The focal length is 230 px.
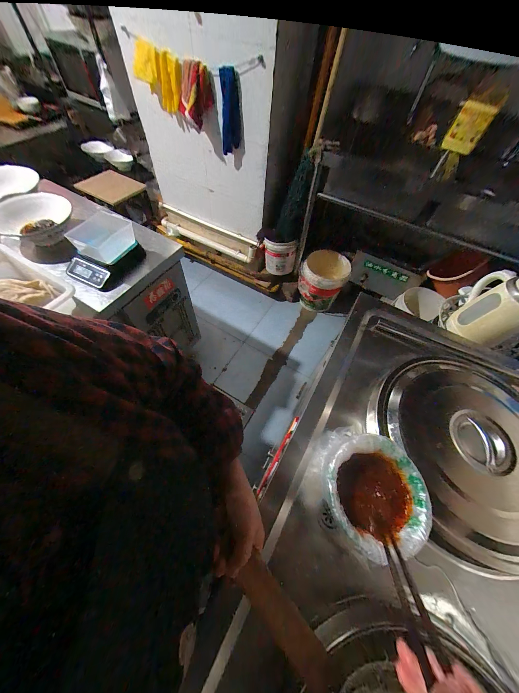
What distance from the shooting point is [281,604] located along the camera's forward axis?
0.370 m

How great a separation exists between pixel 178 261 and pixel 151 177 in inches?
48.88

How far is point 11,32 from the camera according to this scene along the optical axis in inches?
58.27

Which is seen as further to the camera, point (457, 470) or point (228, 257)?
point (228, 257)

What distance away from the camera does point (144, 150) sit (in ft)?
4.977

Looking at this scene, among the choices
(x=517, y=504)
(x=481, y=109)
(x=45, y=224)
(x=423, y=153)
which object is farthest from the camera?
(x=423, y=153)

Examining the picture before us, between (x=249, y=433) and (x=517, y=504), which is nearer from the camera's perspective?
(x=517, y=504)

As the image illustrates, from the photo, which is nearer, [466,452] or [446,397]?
[466,452]

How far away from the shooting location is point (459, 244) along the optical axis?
45.60 inches

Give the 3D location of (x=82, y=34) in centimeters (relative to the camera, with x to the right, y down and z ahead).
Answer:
(-97.6, -171.8, 125.4)

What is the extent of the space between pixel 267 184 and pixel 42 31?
1889 mm

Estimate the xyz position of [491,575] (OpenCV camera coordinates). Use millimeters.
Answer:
(428, 422, 420)

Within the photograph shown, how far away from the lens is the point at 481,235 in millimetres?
1107

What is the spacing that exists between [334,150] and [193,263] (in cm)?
122.1

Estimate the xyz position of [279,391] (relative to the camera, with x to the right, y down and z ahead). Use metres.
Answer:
(0.119, 0.271, 1.382)

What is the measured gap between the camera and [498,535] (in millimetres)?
406

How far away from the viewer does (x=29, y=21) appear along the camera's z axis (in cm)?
149.1

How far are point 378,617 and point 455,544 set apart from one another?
7.21 inches

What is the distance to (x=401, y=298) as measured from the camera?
144.8 cm

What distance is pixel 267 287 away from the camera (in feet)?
5.426

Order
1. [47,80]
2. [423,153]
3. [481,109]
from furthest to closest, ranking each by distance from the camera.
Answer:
1. [47,80]
2. [423,153]
3. [481,109]

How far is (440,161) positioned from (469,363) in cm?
116.8

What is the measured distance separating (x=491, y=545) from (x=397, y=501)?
0.593 feet
